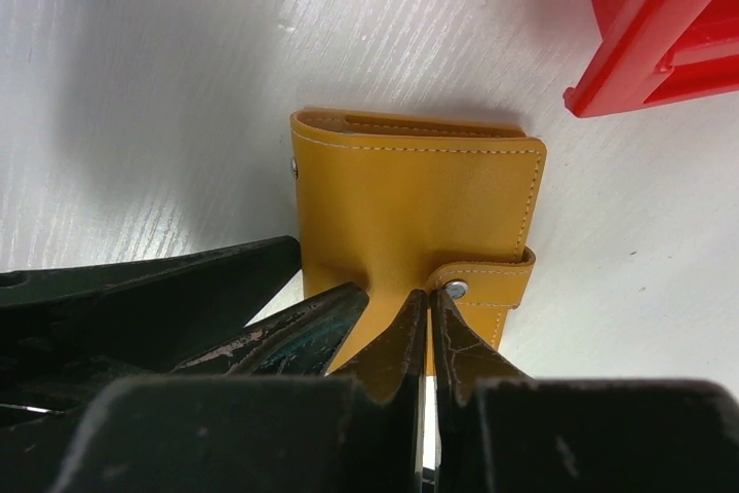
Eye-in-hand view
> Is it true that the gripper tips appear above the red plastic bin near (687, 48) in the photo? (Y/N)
N
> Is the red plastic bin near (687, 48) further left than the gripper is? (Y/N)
N
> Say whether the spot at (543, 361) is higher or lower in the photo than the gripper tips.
lower
